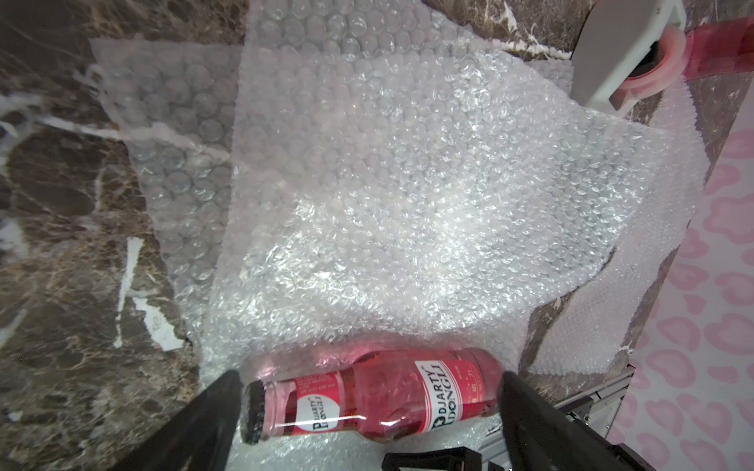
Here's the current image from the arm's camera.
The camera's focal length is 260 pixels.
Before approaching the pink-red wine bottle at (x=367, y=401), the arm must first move 0.0 inches to the left and 2.8 inches down.
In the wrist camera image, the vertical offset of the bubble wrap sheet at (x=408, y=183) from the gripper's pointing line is 1.4 inches up.
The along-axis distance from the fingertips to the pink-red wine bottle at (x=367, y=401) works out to 1.6 inches.
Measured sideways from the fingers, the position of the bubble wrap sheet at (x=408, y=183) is 1.1 inches to the right.
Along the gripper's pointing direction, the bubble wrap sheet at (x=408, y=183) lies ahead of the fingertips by 4.6 inches.
